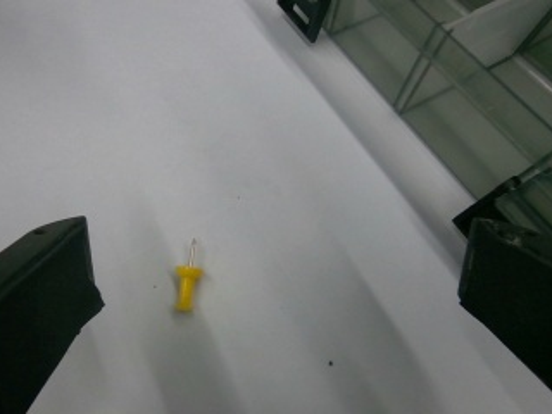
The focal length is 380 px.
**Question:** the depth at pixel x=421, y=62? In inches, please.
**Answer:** approx. 5.0 inches

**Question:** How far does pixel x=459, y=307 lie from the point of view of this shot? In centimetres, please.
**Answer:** approx. 12.4 centimetres

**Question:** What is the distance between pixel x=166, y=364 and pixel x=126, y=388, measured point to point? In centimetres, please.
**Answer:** approx. 1.3 centimetres

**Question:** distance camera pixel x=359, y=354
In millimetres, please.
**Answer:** approx. 116 millimetres

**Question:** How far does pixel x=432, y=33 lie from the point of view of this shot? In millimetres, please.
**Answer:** approx. 117 millimetres

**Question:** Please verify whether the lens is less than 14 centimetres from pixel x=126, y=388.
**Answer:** yes

